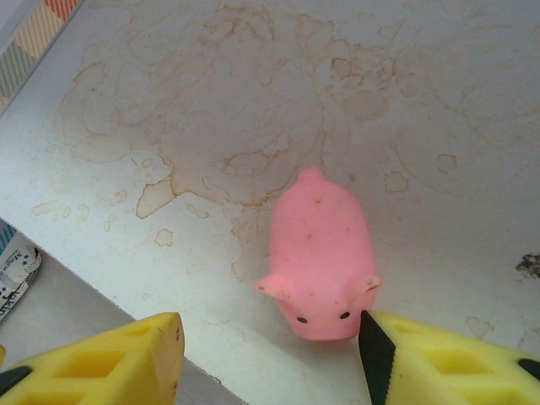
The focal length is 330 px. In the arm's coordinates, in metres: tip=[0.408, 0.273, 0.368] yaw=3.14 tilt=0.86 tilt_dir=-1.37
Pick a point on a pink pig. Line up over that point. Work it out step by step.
Pink pig: pixel (320, 253)
Spot straight below the gripper: (284, 329)
Error right in the picture: about 0.015 m
Error up in the picture: about 0.019 m
Picture right, in the arm's axes = (cos(yaw), sin(yaw)) = (cos(3.14), sin(3.14)) = (-1.000, 0.002)
Picture up, in the arm's axes = (-sin(yaw), cos(yaw)) = (-0.002, -1.000)
Move = error right * picture right + error up * picture up = 0.015 * (-1.000, 0.002) + 0.019 * (-0.002, -1.000) = (-0.015, -0.019) m
Target = tip + move = (0.408, 0.273) + (-0.015, -0.019) = (0.393, 0.254) m
Distance to move = sqrt((-0.015)^2 + (-0.019)^2) = 0.024 m
Lined up to begin with (within 0.02 m)? 0.024 >= 0.02, so no
